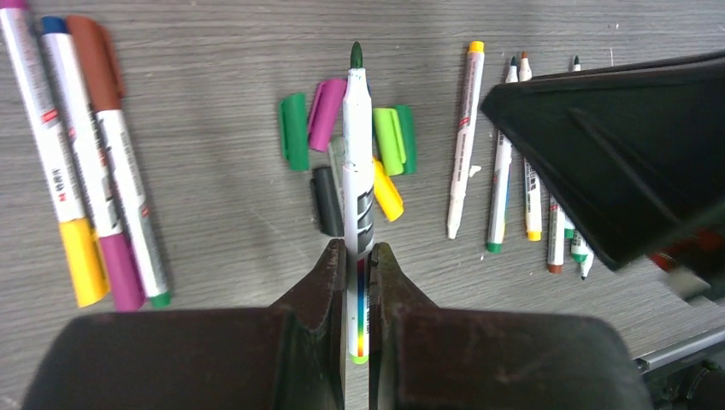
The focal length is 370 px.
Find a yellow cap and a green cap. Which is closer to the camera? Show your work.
Yellow cap: pixel (76, 237), depth ≈ 17.0 cm
Green cap: pixel (293, 111), depth ≈ 19.8 cm
Comparison: 17.0 < 19.8
Closer: yellow cap
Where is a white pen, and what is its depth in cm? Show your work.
Position in the image: (474, 67)
Endpoints: (452, 239), (478, 41)
Span in the image = √((478 - 452)² + (239 - 41)²) = 200 px
Physical span ≈ 12.8 cm
Distance from the camera = focal length × physical span / span in the image = 370 × 12.8 / 200 = 23.7 cm
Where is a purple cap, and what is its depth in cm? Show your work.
Position in the image: (331, 89)
Endpoints: (313, 149), (334, 79)
Span in the image = √((334 - 313)² + (149 - 79)²) = 73 px
Physical span ≈ 4.0 cm
Distance from the camera = focal length × physical span / span in the image = 370 × 4.0 / 73 = 20.3 cm
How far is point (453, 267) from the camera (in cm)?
25.6
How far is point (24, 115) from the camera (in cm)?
16.7
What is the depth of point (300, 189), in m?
0.214
